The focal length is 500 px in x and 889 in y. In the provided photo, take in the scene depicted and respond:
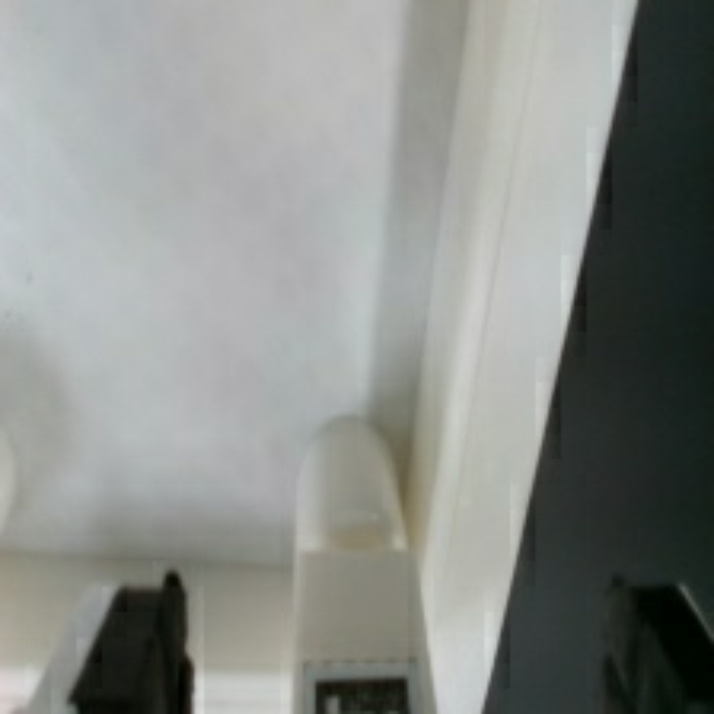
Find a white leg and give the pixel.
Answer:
[352,511]

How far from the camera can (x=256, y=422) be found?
134mm

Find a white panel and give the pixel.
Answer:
(192, 288)

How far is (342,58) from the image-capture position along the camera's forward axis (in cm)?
13.2

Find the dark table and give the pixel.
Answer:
(655, 256)

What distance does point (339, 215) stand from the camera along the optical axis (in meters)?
0.139

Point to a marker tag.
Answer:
(358, 686)

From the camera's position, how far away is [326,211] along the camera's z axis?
14.0cm

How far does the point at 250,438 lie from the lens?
13.4cm
